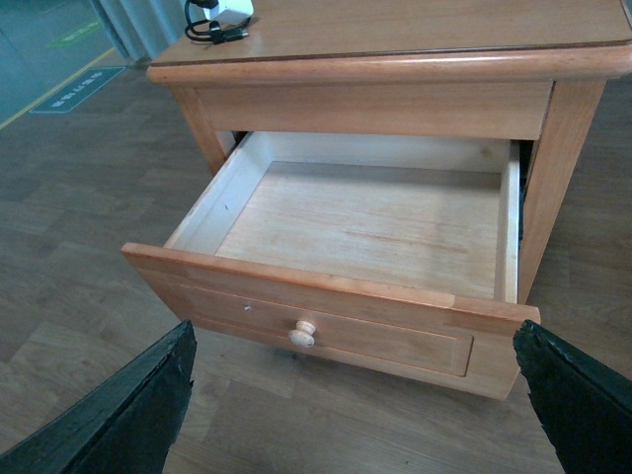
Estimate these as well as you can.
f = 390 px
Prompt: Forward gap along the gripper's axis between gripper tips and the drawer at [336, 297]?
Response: Something like 0.178 m.

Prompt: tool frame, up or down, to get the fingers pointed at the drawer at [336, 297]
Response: It's down in the gripper's frame.

